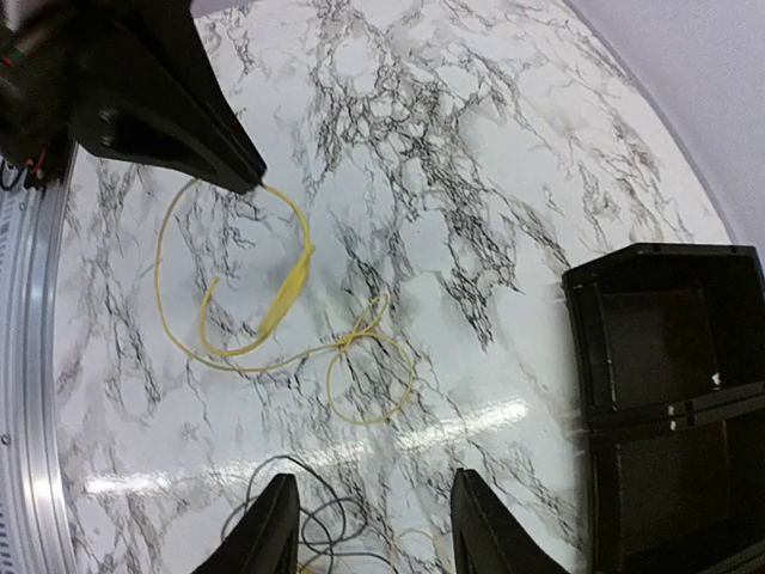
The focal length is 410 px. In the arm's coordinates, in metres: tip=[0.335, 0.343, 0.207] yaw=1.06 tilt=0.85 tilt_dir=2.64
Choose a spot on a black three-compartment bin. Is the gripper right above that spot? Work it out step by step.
Black three-compartment bin: at (667, 317)
Where the gripper would land: (378, 463)
Offset right in the image ≈ 0.260 m
Offset up in the image ≈ 0.097 m
Image right, in the arm's axes = (cos(yaw), sin(yaw)) = (cos(1.06), sin(1.06)) = (0.489, 0.872)
Image up, in the arm's axes = (-sin(yaw), cos(yaw)) = (-0.872, 0.489)
Move = offset right × image right + offset up × image up = 0.260 × (0.489, 0.872) + 0.097 × (-0.872, 0.489) = (0.043, 0.274) m
New position = tip + move = (0.335, 0.343) + (0.043, 0.274) = (0.378, 0.617) m
Distance to move = √(0.043² + 0.274²) = 0.277 m
Lined up (within 0.02 m)? 0.277 ≥ 0.02, so no
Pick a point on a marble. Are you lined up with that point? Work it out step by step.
Marble: at (466, 148)
Where the gripper would land: (378, 463)
Offset right in the image ≈ 0.088 m
Offset up in the image ≈ 0.272 m
Image right, in the arm's axes = (cos(yaw), sin(yaw)) = (cos(1.06), sin(1.06)) = (0.489, 0.872)
Image up, in the arm's axes = (-sin(yaw), cos(yaw)) = (-0.872, 0.489)
Move = offset right × image right + offset up × image up = 0.088 × (0.489, 0.872) + 0.272 × (-0.872, 0.489) = (-0.194, 0.210) m
New position = tip + move = (0.335, 0.343) + (-0.194, 0.210) = (0.141, 0.553) m
Distance to move = √((-0.194)² + 0.210²) = 0.286 m
Lined up (within 0.02 m)? 0.286 ≥ 0.02, so no
